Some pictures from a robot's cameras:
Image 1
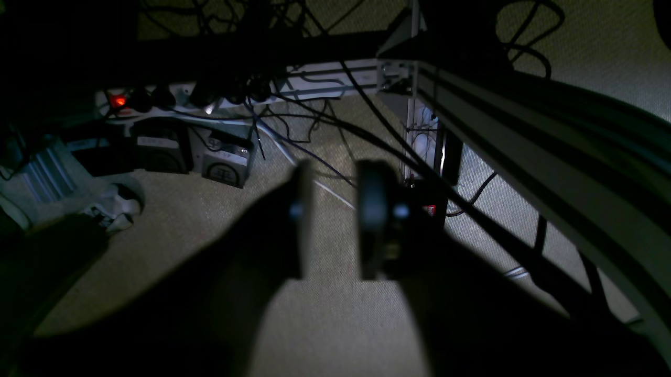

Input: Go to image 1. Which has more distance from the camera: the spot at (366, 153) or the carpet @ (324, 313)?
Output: The carpet @ (324, 313).
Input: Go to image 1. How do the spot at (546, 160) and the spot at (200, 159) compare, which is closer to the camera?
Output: The spot at (546, 160).
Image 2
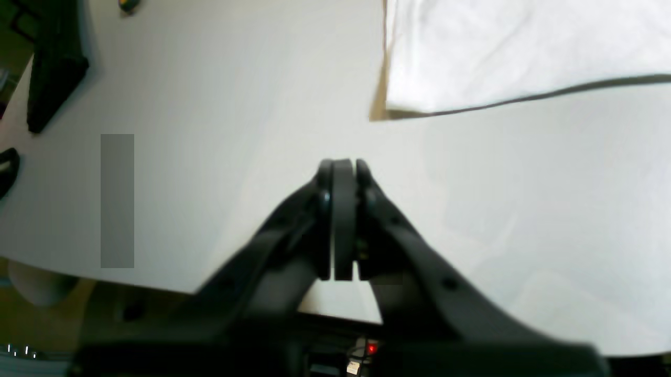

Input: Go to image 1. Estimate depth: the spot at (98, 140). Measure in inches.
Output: 24.5 inches.
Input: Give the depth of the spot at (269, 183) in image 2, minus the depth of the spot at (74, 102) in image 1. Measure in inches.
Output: -12.4 inches.
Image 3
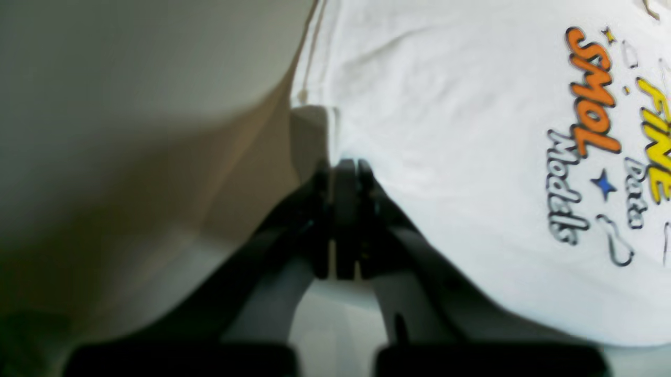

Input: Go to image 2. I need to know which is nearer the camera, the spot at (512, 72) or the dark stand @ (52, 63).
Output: The spot at (512, 72).
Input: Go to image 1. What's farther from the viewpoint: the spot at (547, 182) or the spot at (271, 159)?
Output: The spot at (271, 159).
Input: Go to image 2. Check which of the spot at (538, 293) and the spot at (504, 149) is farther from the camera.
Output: The spot at (504, 149).
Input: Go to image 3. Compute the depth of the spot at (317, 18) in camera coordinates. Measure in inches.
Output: 8.8 inches.
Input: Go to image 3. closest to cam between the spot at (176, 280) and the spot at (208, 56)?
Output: The spot at (176, 280).
